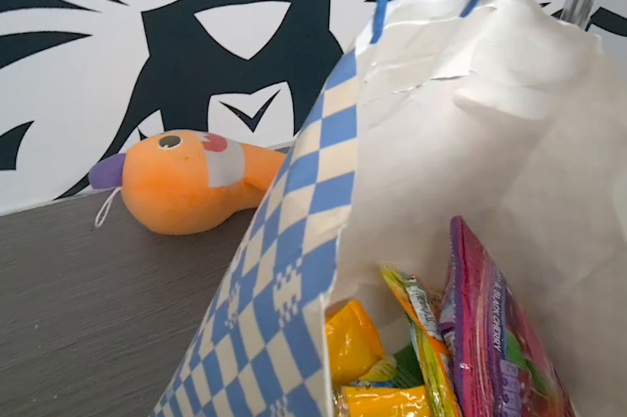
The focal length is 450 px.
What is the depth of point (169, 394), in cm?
17.0
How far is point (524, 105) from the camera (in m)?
0.244
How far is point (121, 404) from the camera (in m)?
0.353
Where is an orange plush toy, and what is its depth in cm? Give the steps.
Location: (189, 178)
Endpoints: (168, 234), (196, 132)
Apparent size = sqrt((196 - 168)^2 + (234 - 132)^2) = 106 px
Real size ≈ 9.9 cm
Distance = focal length * real size / apparent size = 450 * 9.9 / 106 = 42.0 cm
